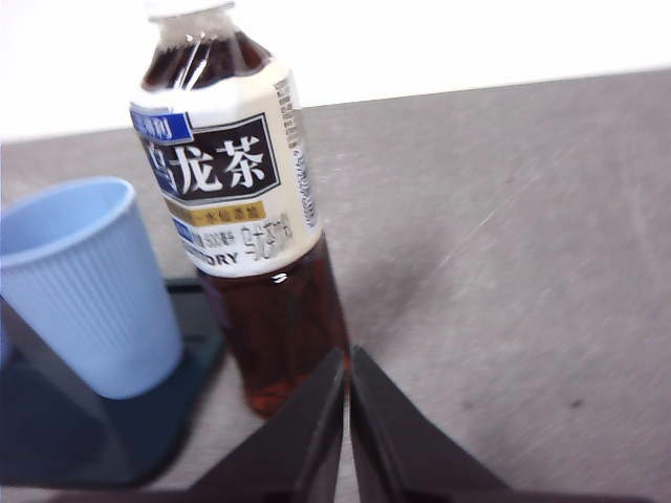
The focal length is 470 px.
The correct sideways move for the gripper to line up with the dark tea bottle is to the left.
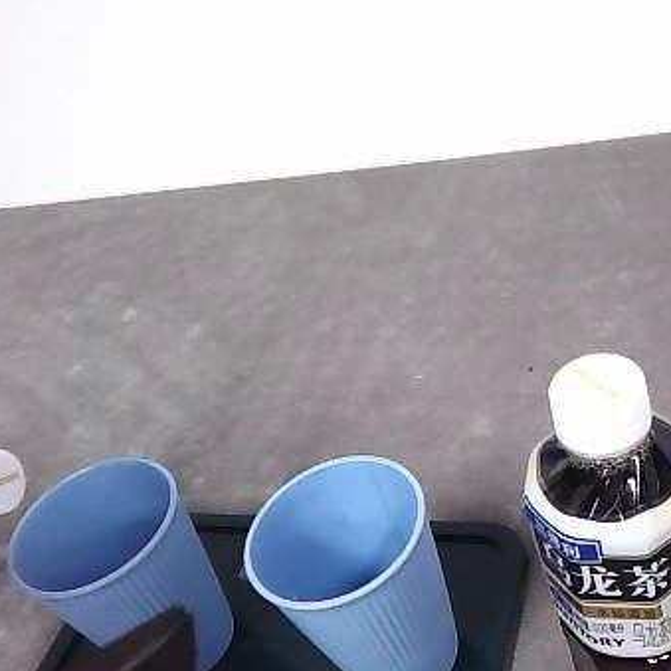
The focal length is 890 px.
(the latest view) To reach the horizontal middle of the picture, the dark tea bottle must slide left.
